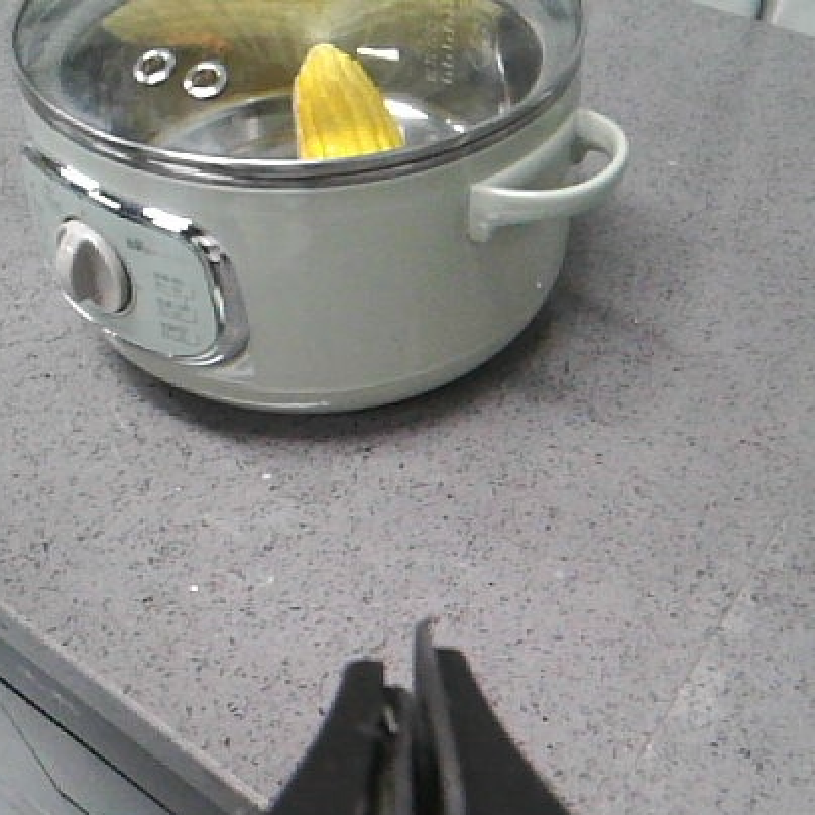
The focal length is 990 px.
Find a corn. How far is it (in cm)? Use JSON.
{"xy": [343, 120], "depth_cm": 44.9}
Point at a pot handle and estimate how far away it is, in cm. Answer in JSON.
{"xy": [497, 202], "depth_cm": 36.5}
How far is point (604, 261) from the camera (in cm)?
53.2
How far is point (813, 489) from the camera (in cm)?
42.8
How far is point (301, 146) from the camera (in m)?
0.461
